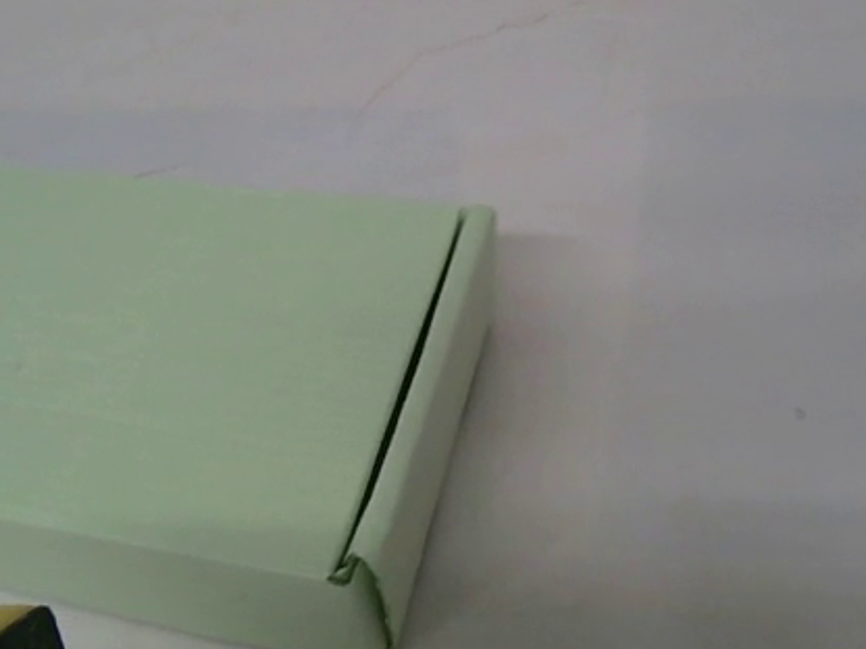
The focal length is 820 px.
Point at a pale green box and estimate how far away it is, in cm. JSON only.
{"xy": [144, 400], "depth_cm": 17.2}
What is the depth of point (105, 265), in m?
0.201
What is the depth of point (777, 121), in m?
0.283
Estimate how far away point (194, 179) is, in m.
0.289
